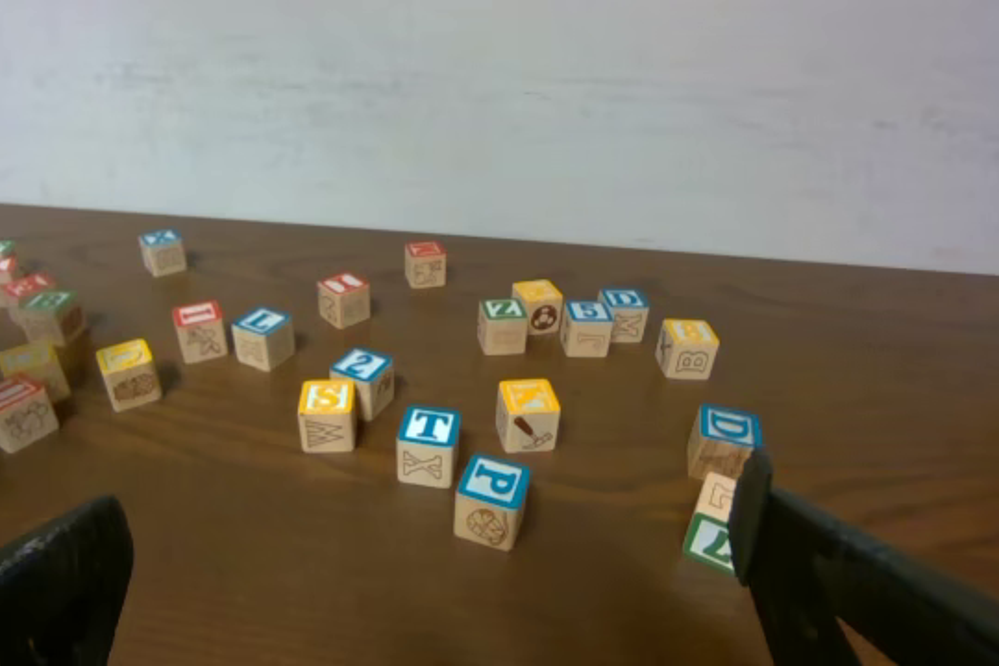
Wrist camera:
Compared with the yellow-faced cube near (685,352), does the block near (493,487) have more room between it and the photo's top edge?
Yes.

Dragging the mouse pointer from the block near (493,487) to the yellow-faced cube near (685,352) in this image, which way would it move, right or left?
Right.

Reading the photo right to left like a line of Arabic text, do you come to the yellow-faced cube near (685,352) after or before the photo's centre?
Before.

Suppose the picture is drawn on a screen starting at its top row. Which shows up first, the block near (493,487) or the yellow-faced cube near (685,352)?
The yellow-faced cube.

